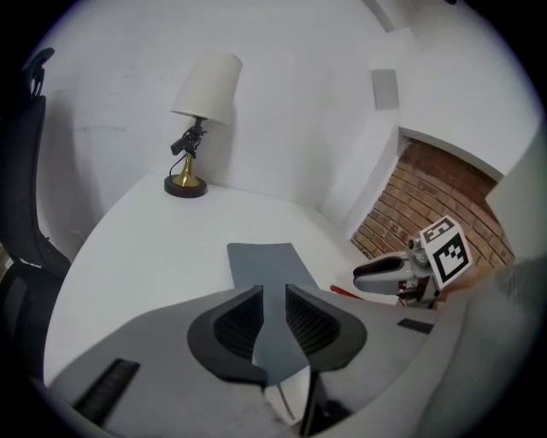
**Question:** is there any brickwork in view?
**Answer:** yes, there's a patch of brick wall on the right.

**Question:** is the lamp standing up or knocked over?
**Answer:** standing upright

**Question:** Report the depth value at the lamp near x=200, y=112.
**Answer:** 21.0 cm

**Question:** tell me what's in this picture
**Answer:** a gripper with black ribbed fingers reaches over a white table with a lamp and a flat grey item on it, while another device with black-and-white square markers sits at the right.

